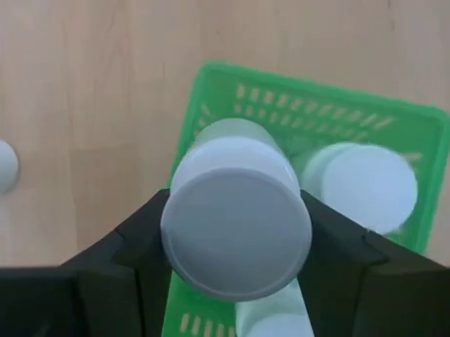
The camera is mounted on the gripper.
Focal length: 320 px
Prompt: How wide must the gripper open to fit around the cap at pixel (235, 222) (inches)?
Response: 1.5 in

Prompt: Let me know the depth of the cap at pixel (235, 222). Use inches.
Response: 3.1 in

